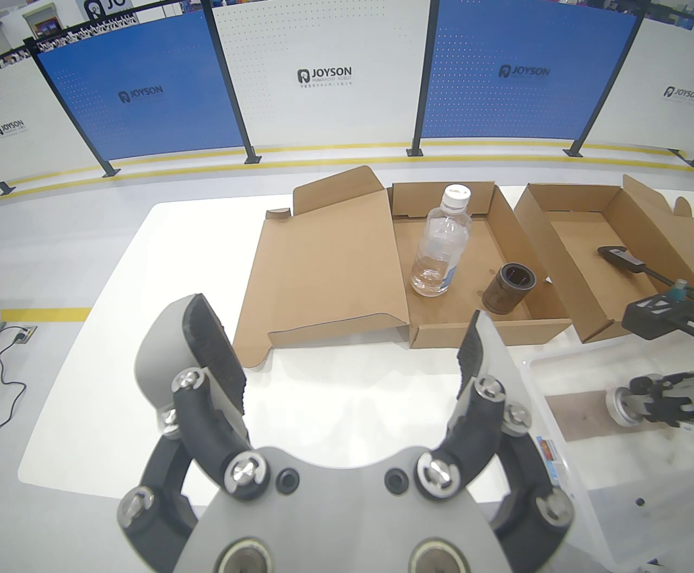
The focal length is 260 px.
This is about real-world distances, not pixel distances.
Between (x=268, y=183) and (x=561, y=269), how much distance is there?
2.116 meters

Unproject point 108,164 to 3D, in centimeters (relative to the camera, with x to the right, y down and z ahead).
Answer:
(-229.7, -132.0, 240.1)

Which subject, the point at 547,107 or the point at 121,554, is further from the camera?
the point at 547,107

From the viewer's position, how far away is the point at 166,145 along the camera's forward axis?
2290mm

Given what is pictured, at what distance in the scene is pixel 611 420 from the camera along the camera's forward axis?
314 millimetres

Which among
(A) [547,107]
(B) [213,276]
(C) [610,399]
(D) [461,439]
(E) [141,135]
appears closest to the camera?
(D) [461,439]

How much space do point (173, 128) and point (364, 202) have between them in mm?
2589

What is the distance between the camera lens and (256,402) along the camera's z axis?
35.6cm

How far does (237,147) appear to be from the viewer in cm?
231.3

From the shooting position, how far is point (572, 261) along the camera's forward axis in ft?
1.268

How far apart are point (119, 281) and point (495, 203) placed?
76.4 centimetres

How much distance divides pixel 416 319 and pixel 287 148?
96.78 inches

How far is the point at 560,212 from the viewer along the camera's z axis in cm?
54.0

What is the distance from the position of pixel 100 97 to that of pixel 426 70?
260.5cm

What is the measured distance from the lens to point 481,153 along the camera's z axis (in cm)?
218.4

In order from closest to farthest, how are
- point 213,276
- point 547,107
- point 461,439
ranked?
point 461,439
point 213,276
point 547,107

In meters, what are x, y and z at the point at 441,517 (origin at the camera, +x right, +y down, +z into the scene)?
(0.022, 0.048, 0.054)

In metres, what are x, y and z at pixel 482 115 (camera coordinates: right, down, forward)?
(1.170, -1.510, 2.063)

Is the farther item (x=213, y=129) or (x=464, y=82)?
(x=213, y=129)

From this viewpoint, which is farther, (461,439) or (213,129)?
(213,129)

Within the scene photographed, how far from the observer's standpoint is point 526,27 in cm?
156.2

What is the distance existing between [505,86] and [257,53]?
73.87 inches

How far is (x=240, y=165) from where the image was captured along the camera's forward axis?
2.261m
